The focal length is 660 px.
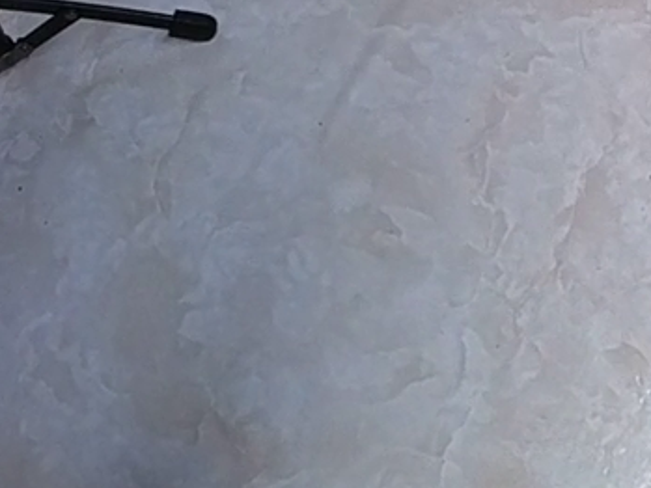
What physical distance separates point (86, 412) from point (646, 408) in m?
0.23

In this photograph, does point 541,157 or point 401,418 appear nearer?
point 401,418

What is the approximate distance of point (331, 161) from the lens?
278 mm

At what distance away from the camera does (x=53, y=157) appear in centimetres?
29.6

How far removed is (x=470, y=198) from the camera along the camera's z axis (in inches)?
10.50

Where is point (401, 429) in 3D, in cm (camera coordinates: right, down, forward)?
(3.0, 7.1, 24.6)

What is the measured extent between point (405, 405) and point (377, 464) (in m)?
0.03

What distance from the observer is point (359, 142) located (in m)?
0.28

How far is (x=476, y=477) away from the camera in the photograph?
0.24 meters

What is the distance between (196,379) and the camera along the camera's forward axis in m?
0.26

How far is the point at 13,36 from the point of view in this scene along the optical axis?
0.32 meters

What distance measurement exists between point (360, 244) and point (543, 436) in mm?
106

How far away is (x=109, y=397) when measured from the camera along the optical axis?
0.26 m

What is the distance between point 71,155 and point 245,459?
16.2 cm

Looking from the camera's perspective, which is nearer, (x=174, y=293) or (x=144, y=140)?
(x=174, y=293)

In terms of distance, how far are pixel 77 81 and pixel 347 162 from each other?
143mm

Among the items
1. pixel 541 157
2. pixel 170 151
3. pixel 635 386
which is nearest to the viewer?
pixel 635 386

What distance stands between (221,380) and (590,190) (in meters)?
0.17

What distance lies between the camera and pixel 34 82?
12.18 inches

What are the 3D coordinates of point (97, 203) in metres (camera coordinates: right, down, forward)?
(-0.103, -0.019, 0.286)

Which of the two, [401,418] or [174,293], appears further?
[174,293]

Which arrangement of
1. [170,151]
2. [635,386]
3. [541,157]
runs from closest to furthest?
[635,386], [541,157], [170,151]

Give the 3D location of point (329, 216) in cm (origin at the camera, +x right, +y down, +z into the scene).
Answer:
(0.2, -1.1, 27.2)
